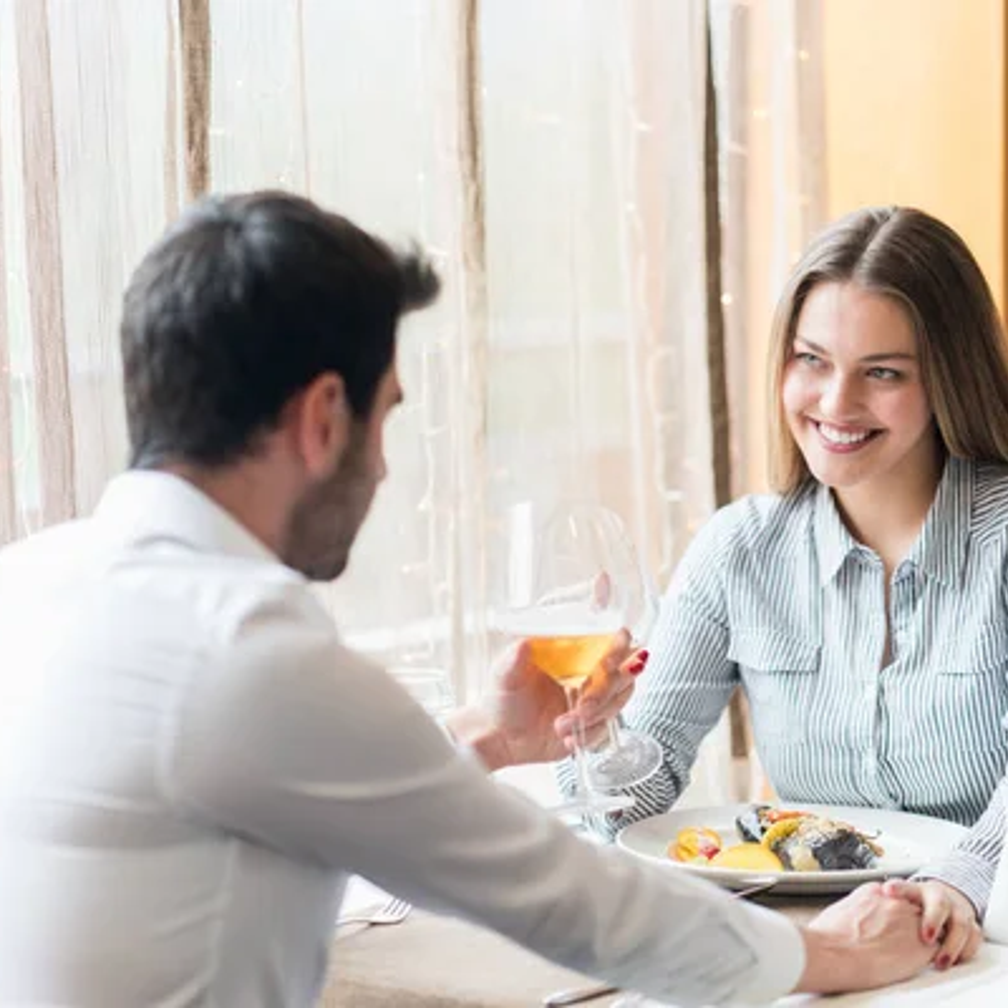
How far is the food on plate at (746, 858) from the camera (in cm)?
297.9
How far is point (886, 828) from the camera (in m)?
3.097
